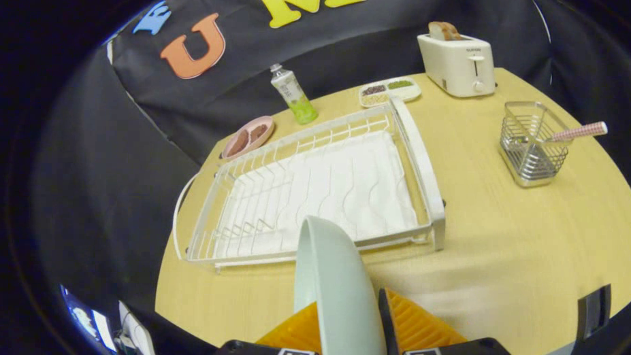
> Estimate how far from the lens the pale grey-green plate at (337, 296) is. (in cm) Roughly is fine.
8 centimetres
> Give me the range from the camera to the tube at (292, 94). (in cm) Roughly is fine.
52 centimetres
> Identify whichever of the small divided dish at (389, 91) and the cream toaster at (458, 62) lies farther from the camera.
The small divided dish
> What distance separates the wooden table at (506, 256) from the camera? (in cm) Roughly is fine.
15 centimetres
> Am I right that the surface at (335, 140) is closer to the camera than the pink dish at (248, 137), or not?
Yes
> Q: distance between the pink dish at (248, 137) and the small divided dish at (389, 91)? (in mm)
460 millimetres
